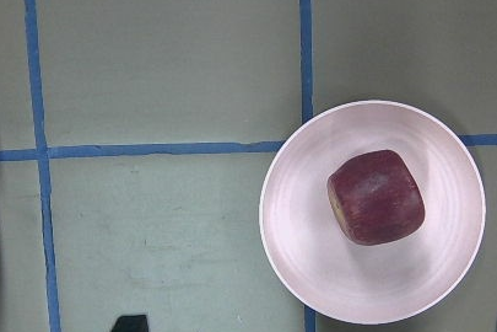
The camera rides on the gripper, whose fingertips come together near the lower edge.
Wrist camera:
| gap fingertips the plate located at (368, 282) | 38 cm |
